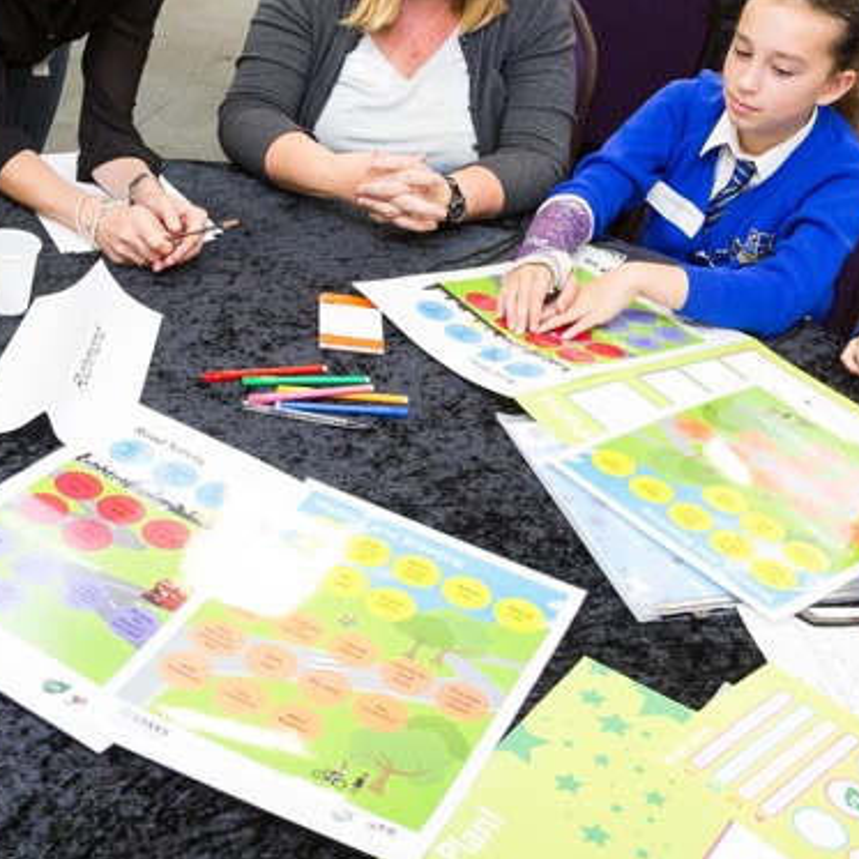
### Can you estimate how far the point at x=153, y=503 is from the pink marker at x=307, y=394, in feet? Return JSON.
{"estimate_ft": 0.8}

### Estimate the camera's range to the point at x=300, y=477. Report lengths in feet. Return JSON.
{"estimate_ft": 5.4}

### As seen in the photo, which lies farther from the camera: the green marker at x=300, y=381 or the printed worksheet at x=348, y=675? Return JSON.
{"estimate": "green marker"}

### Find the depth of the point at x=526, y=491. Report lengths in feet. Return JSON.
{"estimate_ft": 5.4}

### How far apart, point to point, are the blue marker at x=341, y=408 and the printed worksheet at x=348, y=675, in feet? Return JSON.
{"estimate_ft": 1.2}

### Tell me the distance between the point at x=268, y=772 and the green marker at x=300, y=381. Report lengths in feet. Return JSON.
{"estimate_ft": 1.6}

